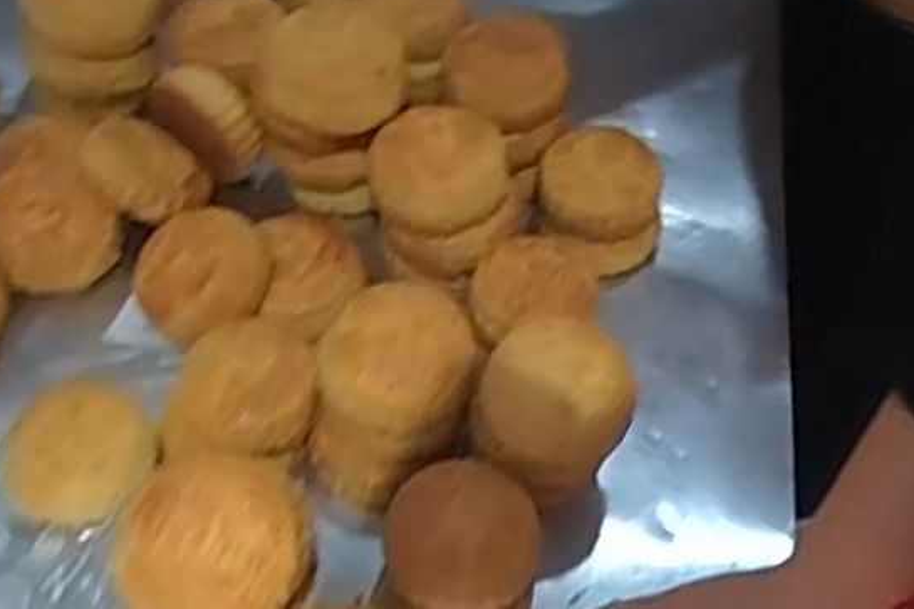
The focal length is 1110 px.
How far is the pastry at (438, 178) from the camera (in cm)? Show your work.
Edge pixels: (368, 169), (508, 169)
Real size ≈ 7.5 cm
Apparent size = 508 - 368 = 140 px
Distance = focal length × real size / apparent size = 1110 × 7.5 / 140 = 59.5 cm
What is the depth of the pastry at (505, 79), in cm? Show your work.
Edge pixels: (442, 72), (569, 72)
Real size ≈ 7.2 cm
Apparent size = 569 - 442 = 127 px
Distance = focal length × real size / apparent size = 1110 × 7.2 / 127 = 62.9 cm
